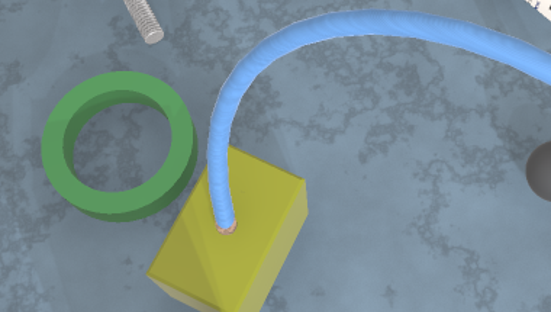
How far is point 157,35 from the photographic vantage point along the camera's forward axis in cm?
59.5

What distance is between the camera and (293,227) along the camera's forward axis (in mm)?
522

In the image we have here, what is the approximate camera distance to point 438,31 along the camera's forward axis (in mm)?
323

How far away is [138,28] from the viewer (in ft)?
1.97

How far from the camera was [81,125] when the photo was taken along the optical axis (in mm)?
590

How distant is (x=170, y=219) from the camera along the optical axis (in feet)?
1.86

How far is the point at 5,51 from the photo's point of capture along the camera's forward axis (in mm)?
617
